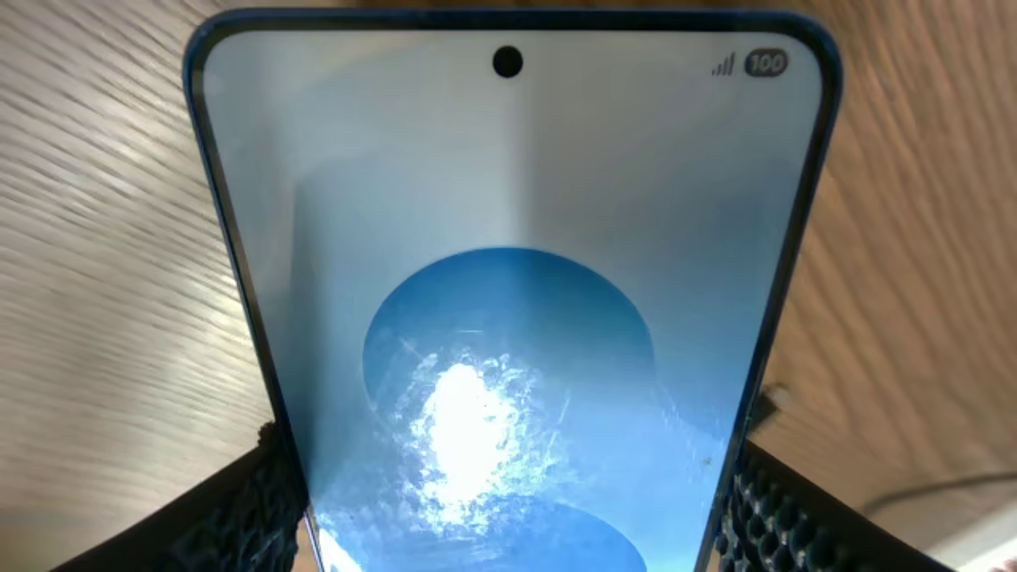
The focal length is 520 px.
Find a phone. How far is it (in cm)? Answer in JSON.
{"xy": [514, 181], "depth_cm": 6.5}
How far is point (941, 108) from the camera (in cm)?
16.6
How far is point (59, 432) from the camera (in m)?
0.16
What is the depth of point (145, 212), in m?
0.13
